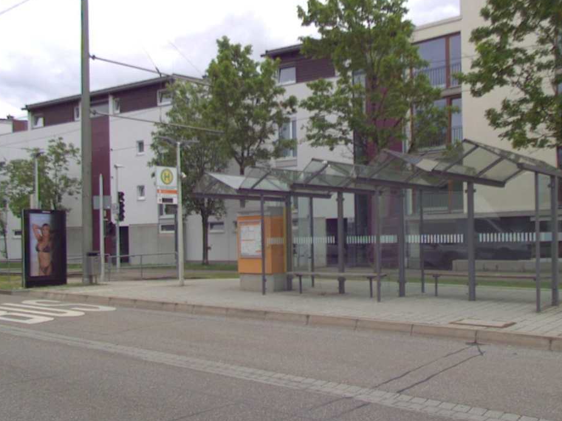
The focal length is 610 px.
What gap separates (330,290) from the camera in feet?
46.7

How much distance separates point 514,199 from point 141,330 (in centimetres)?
1910

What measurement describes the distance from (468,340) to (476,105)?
1965 cm

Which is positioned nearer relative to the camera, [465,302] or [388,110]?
[465,302]

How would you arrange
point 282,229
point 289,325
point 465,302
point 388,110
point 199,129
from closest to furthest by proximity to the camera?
point 289,325
point 465,302
point 282,229
point 388,110
point 199,129

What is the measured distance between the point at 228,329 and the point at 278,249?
4.36 metres

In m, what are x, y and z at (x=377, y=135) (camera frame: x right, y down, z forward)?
(3.30, -2.49, 20.97)

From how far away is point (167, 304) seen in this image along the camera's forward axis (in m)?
12.8

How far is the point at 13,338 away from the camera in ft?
32.8

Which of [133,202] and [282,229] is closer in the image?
[282,229]

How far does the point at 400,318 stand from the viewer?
9.76m

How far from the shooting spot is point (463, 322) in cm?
912

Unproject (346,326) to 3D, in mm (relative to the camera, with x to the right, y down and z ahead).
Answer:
(1048, 1824, 9780)

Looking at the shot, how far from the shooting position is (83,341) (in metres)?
9.75

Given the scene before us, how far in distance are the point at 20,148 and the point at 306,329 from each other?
40.0 meters

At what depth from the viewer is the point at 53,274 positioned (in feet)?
62.1

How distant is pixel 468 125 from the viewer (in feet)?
86.7

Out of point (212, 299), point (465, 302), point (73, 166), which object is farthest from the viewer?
point (73, 166)

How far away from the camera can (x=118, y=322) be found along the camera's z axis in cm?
1145

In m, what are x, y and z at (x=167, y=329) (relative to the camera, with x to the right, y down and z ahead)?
(-2.00, 2.03, 10.58)

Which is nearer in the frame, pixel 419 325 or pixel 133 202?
pixel 419 325

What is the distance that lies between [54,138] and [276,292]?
32.1 metres

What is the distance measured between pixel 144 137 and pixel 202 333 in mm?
28856
